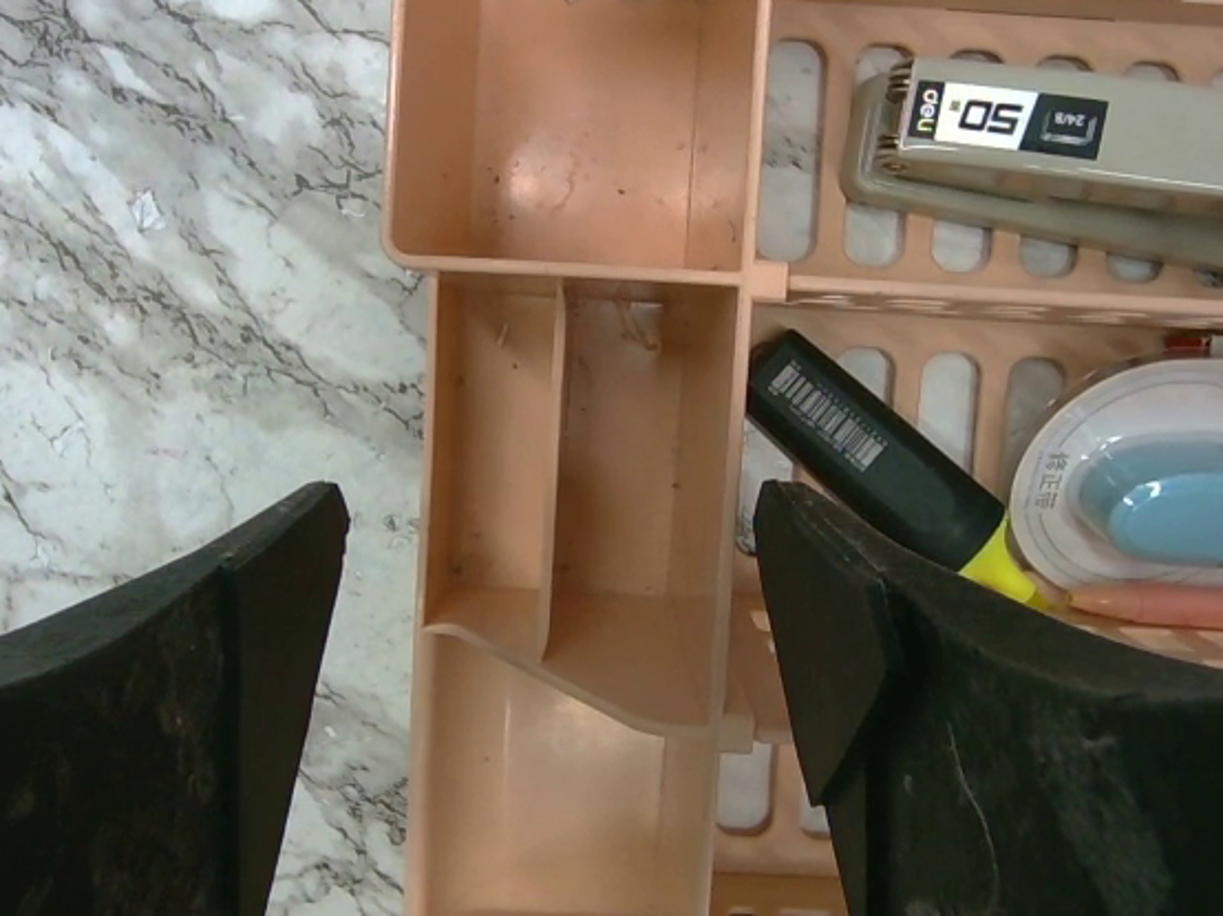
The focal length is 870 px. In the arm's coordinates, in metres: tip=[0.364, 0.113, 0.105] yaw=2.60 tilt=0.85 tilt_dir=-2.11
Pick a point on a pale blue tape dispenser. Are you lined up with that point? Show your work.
Pale blue tape dispenser: pixel (1182, 497)
Going straight down, the gripper lands at: (553, 472)
Offset right in the picture: about 0.148 m
Offset up in the picture: about -0.009 m
Picture right, in the arm's axes = (cos(yaw), sin(yaw)) = (cos(2.60), sin(2.60)) = (-0.857, 0.516)
Picture up, in the arm's axes = (-sin(yaw), cos(yaw)) = (-0.516, -0.857)
Move = offset right * picture right + offset up * picture up = 0.148 * (-0.857, 0.516) + (-0.009) * (-0.516, -0.857) = (-0.122, 0.084) m
Target = tip + move = (0.364, 0.113) + (-0.122, 0.084) = (0.242, 0.197) m
Distance to move = sqrt((-0.122)^2 + 0.084^2) = 0.148 m
Lined up (within 0.02 m)? 0.148 >= 0.02, so no
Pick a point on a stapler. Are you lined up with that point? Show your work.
Stapler: pixel (1071, 133)
Going straight down, the gripper lands at: (553, 472)
Offset right in the picture: about 0.113 m
Offset up in the picture: about 0.073 m
Picture right, in the arm's axes = (cos(yaw), sin(yaw)) = (cos(2.60), sin(2.60)) = (-0.857, 0.516)
Picture up, in the arm's axes = (-sin(yaw), cos(yaw)) = (-0.516, -0.857)
Move = offset right * picture right + offset up * picture up = 0.113 * (-0.857, 0.516) + 0.073 * (-0.516, -0.857) = (-0.135, -0.004) m
Target = tip + move = (0.364, 0.113) + (-0.135, -0.004) = (0.229, 0.109) m
Distance to move = sqrt((-0.135)^2 + (-0.004)^2) = 0.135 m
Lined up (within 0.02 m)? 0.135 >= 0.02, so no
